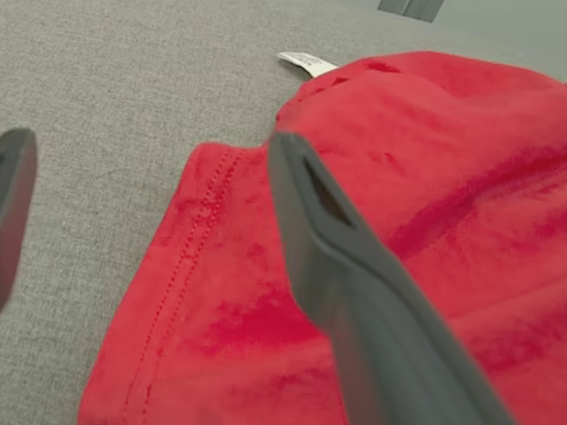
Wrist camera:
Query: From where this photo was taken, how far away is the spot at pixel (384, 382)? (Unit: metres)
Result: 0.073 m
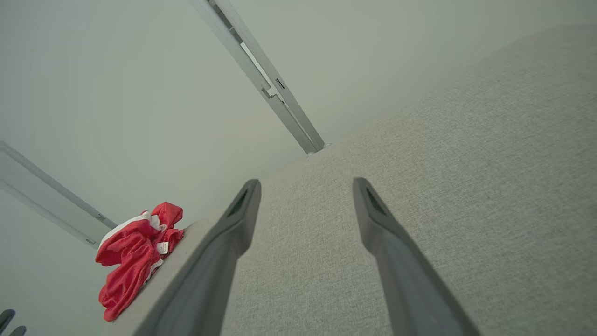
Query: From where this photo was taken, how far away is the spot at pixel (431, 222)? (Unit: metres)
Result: 0.210 m
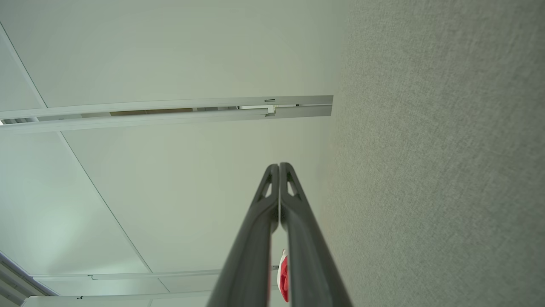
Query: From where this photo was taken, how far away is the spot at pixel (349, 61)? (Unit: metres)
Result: 0.317 m
